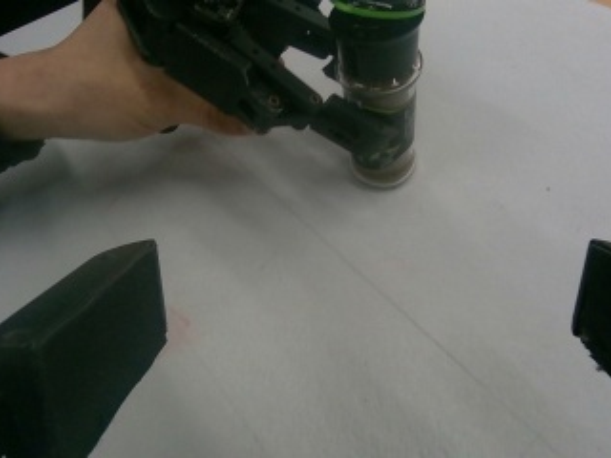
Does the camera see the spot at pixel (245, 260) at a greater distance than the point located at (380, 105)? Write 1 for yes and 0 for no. 1
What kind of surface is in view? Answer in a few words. A plain, whitish-grey surface
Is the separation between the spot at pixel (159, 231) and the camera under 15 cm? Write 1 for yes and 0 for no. 0
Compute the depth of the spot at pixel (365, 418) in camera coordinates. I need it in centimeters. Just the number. 19
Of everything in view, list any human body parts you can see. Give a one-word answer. Hand
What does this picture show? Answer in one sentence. A hand is by a black mechanical device next to a dark cylindrical object with a green ring, above a pale surface, with two dark gripper fingers at the sides of the view.
